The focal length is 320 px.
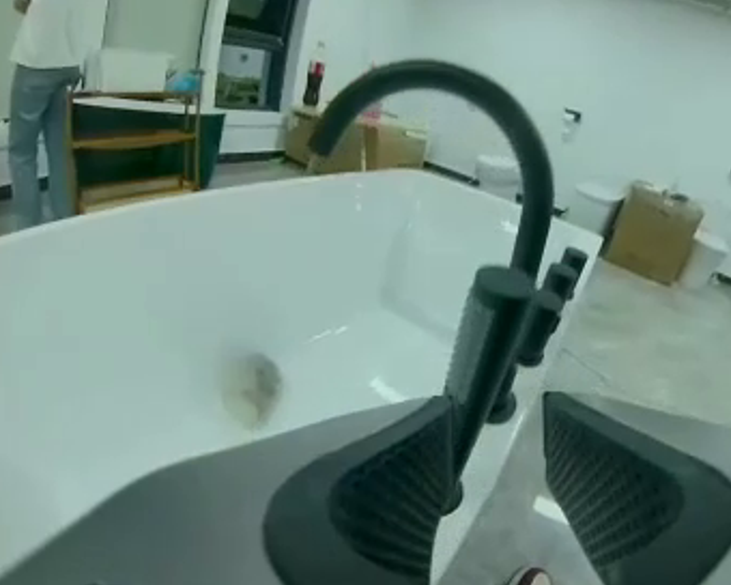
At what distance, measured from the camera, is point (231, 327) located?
2.639ft

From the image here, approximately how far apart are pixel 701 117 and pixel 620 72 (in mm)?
877

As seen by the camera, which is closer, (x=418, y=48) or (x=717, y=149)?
(x=717, y=149)

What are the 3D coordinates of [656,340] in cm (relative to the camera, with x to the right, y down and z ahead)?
(138.5, 30.2, 117.2)

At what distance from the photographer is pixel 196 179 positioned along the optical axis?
1802mm

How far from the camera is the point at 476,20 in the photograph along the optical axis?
2.650 meters

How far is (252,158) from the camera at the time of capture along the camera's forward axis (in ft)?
9.897

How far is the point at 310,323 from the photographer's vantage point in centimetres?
98.7

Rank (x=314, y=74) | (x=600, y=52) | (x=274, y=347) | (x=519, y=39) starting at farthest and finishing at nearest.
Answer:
(x=519, y=39) > (x=600, y=52) > (x=314, y=74) > (x=274, y=347)

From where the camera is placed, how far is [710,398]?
2.724 feet

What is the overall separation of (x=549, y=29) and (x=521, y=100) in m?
0.793

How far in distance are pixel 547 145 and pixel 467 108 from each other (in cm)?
101.6

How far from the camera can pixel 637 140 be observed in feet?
6.500

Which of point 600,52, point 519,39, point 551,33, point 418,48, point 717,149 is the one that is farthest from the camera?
point 418,48

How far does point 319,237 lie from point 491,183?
2.177m

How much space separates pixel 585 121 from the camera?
2266 millimetres

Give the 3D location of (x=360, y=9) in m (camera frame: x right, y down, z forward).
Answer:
(-0.292, -2.790, 2.690)

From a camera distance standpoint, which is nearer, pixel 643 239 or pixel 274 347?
pixel 274 347

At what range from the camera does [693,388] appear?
89.8 centimetres

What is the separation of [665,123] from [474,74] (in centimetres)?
316.4

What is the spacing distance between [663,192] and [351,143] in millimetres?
2469

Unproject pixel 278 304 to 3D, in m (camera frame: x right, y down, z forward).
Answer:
(-0.225, 0.032, 0.892)

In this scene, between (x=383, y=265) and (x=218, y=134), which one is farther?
(x=218, y=134)
